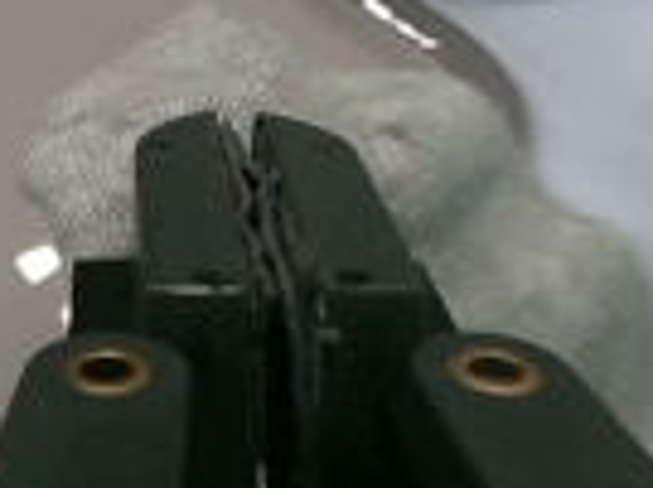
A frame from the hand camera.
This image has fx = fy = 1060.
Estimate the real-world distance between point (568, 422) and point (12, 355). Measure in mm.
135 mm

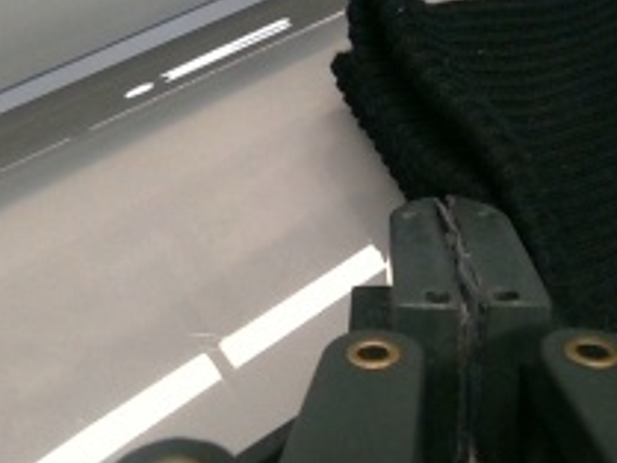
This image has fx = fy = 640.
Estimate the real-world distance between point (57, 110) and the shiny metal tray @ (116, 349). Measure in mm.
53 mm

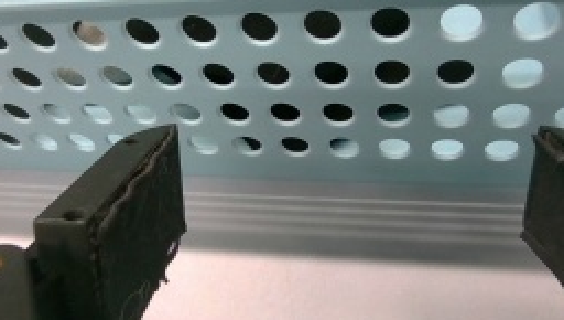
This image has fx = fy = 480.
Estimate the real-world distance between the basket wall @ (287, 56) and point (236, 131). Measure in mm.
37 mm

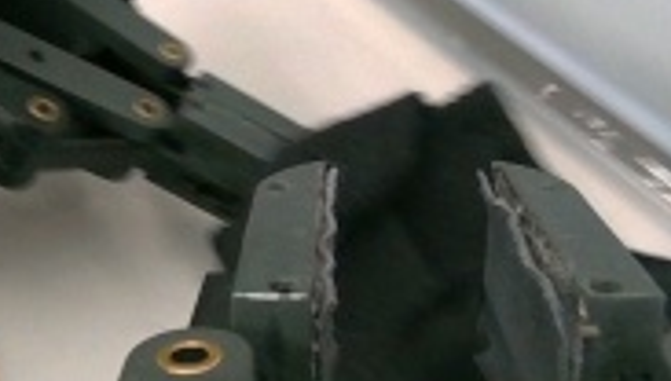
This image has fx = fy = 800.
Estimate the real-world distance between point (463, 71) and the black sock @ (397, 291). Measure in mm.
86 mm

